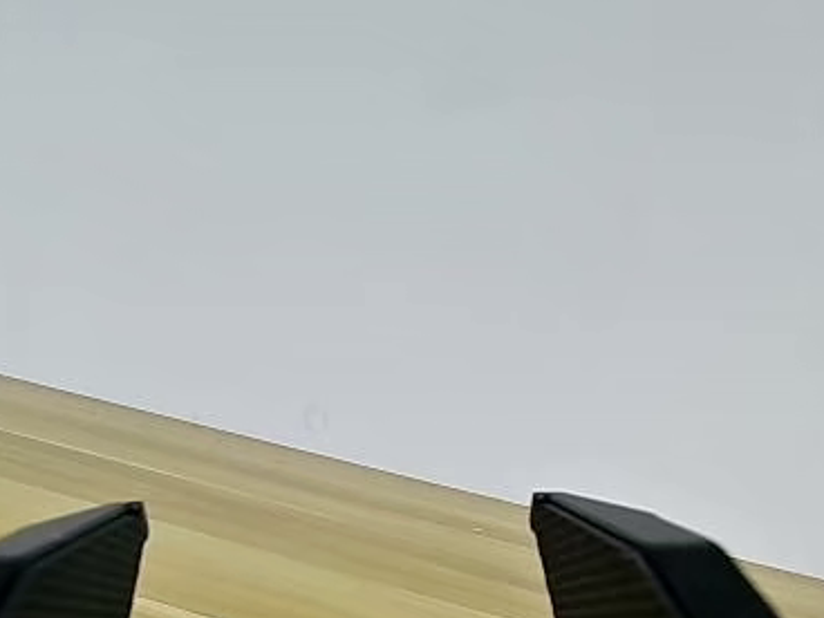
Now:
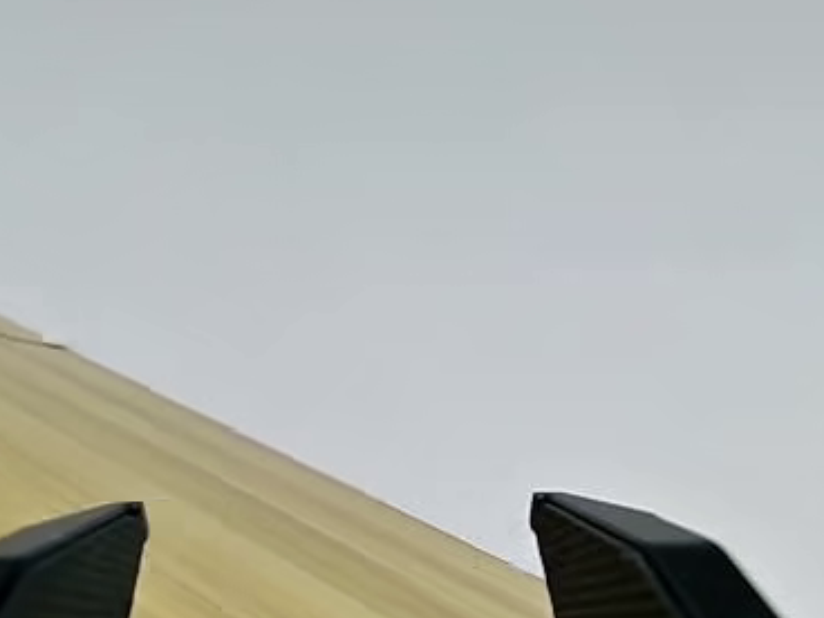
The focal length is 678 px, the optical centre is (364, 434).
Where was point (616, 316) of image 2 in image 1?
[344, 169]
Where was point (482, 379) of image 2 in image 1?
[227, 259]
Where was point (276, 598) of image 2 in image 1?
[2, 519]
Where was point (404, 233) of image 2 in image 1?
[106, 106]
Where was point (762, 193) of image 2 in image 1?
[454, 17]
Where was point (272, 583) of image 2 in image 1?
out of view
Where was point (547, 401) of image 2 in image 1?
[296, 271]
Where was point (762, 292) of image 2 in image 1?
[471, 122]
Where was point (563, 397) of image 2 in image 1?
[310, 263]
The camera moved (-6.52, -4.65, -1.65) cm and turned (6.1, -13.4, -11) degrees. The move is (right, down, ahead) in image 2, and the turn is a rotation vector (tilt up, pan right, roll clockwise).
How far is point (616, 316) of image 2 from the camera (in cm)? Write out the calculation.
Match in image 1: (344, 169)
Lens distortion: small
With the camera's turn undone = (344, 169) rotated by (-6.1, 13.4, 11) degrees = (546, 259)
Parallax in x = 546 - 616 = -70 px
Pixels from centre = 546 - 364 = 182 px
Depth = (focal length × move right - pixels from centre × move ahead) / parallax = (678 × (-6.52) - 182 × (-1.65)) / (-70) = (-4420.56 - (-300.3)) / (-70) = -4120.26 / (-70) = 58.9 cm
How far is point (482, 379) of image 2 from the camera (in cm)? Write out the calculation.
Match in image 1: (227, 259)
Lens distortion: small
With the camera's turn undone = (227, 259) rotated by (-6.1, 13.4, 11) degrees = (415, 329)
Parallax in x = 415 - 482 = -67 px
Pixels from centre = 415 - 364 = 51 px
Depth = (focal length × move right - pixels from centre × move ahead) / parallax = (678 × (-6.52) - 51 × (-1.65)) / (-67) = (-4420.56 - (-84.15)) / (-67) = -4336.41 / (-67) = 64.7 cm
